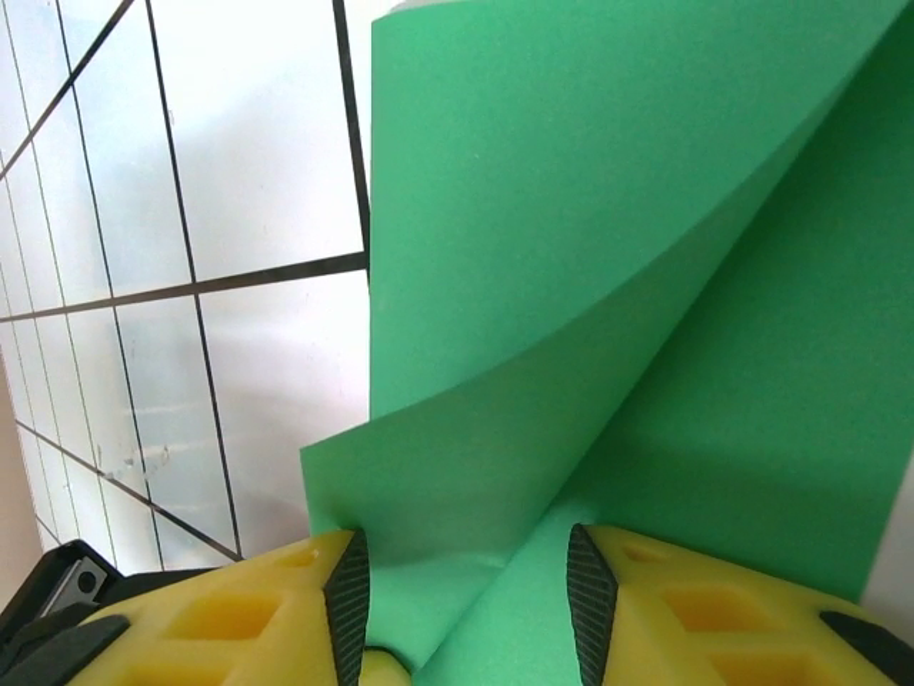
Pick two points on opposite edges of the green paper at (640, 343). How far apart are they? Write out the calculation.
Actual size: about 9.3 cm
Opposite edges: (373, 343), (904, 343)
Apparent size = 904 - 373 = 531 px
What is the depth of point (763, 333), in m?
0.07
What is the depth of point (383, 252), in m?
0.12
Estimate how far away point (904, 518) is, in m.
0.06
